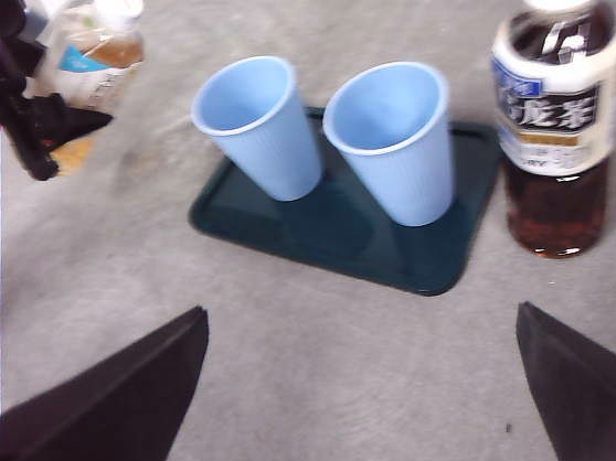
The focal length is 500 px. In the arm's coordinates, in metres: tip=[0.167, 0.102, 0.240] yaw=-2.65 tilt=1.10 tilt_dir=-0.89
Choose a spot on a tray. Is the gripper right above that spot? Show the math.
Tray: pixel (342, 231)
Where the gripper would land: below the picture
Error right in the picture ≈ -0.092 m
Error up in the picture ≈ 0.189 m
Picture right, in the arm's axes = (cos(yaw), sin(yaw)) = (cos(-2.65), sin(-2.65)) = (-0.882, -0.472)
Picture up, in the arm's axes = (-sin(yaw), cos(yaw)) = (0.472, -0.882)
Move = error right * picture right + error up * picture up = -0.092 * (-0.882, -0.472) + 0.189 * (0.472, -0.882) = (0.170, -0.123) m
Goal = tip + move = (0.167, 0.102) + (0.170, -0.123) = (0.337, -0.021) m
Length of the move = sqrt(0.170^2 + (-0.123)^2) = 0.210 m
Lined up (within 0.02 m)? 0.210 >= 0.02, so no
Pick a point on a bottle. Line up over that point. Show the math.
Bottle: pixel (93, 49)
Where the gripper would land: below the picture
Error right in the picture ≈ -0.229 m
Error up in the picture ≈ 0.272 m
Picture right, in the arm's axes = (cos(yaw), sin(yaw)) = (cos(-2.65), sin(-2.65)) = (-0.882, -0.472)
Picture up, in the arm's axes = (-sin(yaw), cos(yaw)) = (0.472, -0.882)
Move = error right * picture right + error up * picture up = -0.229 * (-0.882, -0.472) + 0.272 * (0.472, -0.882) = (0.330, -0.132) m
Goal = tip + move = (0.167, 0.102) + (0.330, -0.132) = (0.497, -0.030) m
Length of the move = sqrt(0.330^2 + (-0.132)^2) = 0.355 m
Lined up to begin with (within 0.02 m)? 0.355 >= 0.02, so no
